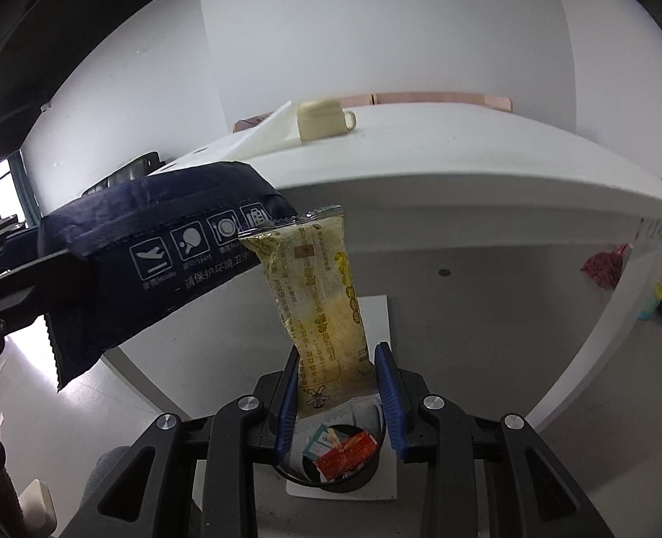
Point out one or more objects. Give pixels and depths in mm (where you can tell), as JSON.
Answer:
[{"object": "white mat", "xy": [387, 489], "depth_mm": 534}, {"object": "yellow clear snack wrapper", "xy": [320, 297]}]

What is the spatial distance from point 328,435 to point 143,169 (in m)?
2.626

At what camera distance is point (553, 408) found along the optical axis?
404 millimetres

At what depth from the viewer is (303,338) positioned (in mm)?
106

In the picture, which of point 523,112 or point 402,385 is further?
point 523,112

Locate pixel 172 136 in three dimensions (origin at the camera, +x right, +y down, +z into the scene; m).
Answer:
(-1.483, -1.261, 2.051)

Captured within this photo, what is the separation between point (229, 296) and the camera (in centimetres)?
134.5

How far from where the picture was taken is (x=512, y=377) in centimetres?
71.8

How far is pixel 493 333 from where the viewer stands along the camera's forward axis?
2.887ft

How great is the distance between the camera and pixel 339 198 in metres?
0.177

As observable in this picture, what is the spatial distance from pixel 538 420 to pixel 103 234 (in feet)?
2.622

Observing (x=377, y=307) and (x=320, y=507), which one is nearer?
(x=320, y=507)

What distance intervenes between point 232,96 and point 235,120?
0.617 ft

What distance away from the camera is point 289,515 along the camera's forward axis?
1.672 ft

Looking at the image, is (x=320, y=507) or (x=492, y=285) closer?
(x=320, y=507)

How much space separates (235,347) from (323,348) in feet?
3.497

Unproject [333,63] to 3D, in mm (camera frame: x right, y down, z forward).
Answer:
(6, -1336, 1419)

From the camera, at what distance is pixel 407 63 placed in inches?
53.36
